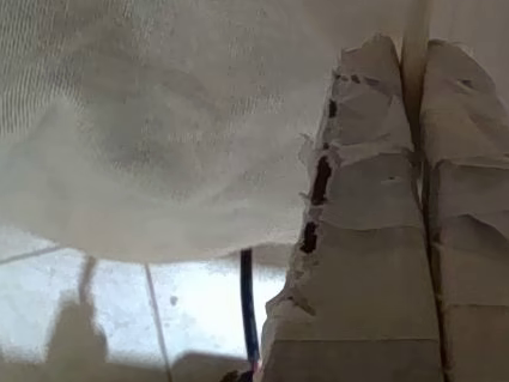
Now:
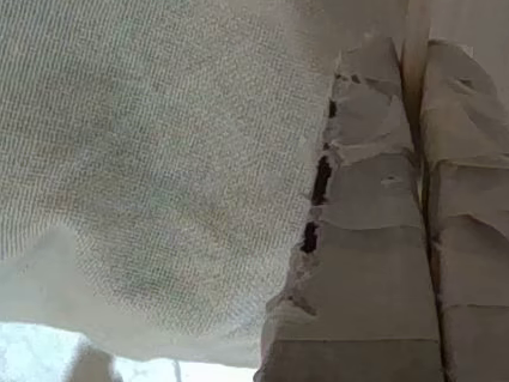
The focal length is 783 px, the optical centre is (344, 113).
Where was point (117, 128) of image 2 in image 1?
[106, 15]
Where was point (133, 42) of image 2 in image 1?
out of view
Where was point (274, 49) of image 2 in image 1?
out of view
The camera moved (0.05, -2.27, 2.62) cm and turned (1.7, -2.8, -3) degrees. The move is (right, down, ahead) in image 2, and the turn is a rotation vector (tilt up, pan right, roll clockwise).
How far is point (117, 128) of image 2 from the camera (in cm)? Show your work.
Match in image 1: (106, 15)
Lens distortion: small
With the camera's turn undone = (106, 15) rotated by (-1.7, 2.8, 3) degrees = (153, 29)
Disparity in y = 29 - 128 = -99 px
Pixels from centre = 29 - 113 = -84 px
Depth = (focal length * move down - pixels from centre * move ahead) / disparity = (783 * (-2.27) - (-84) * 2.62) / (-99) = (-1777.41 - (-220.08)) / (-99) = -1557.33 / (-99) = 15.7 cm
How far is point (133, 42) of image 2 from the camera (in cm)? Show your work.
Match in image 1: out of view, so can't triangulate
Depth by eye ~ 15.2 cm
